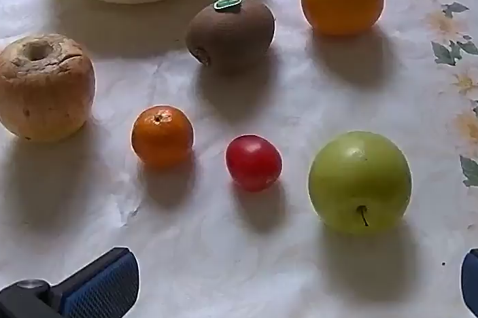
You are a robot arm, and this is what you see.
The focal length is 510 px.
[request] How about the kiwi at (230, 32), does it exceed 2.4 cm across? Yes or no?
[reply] Yes
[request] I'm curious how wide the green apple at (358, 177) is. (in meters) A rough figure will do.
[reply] 0.05 m
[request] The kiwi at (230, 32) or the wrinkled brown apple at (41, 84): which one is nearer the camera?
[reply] The wrinkled brown apple
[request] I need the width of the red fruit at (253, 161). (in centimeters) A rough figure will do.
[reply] 3 cm
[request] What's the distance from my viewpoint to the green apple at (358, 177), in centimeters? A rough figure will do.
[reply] 24 cm
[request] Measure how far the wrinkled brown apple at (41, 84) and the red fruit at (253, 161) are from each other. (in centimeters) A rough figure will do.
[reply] 13 cm
